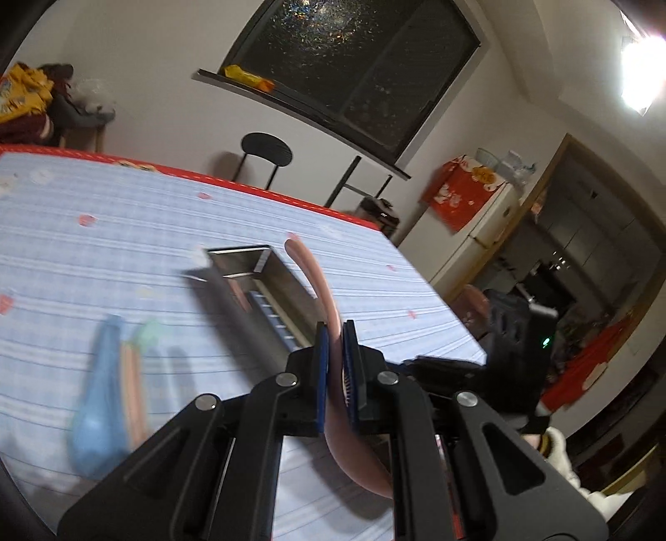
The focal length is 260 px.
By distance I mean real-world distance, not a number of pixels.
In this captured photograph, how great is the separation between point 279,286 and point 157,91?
3.607ft

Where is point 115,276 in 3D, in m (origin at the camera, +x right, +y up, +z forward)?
(-0.222, -0.010, 0.192)

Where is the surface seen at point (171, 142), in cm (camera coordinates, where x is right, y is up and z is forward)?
(-74.3, 57.1, 90.4)

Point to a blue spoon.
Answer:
[98, 412]

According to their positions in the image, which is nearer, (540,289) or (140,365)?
(140,365)

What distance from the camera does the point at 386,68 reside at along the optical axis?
1.24 meters

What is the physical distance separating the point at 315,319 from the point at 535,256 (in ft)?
13.35

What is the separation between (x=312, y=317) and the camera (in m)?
0.29

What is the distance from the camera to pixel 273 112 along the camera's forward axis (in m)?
1.07

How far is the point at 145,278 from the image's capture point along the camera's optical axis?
218 millimetres

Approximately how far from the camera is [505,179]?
1.54 metres

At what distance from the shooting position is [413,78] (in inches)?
53.24

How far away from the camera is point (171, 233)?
0.953ft

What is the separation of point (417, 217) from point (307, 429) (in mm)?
2395

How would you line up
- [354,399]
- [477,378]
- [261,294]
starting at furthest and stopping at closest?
[261,294] > [477,378] > [354,399]

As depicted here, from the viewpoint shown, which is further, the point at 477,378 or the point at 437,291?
the point at 437,291

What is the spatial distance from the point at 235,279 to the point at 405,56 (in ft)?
5.76

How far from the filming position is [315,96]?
1210 millimetres
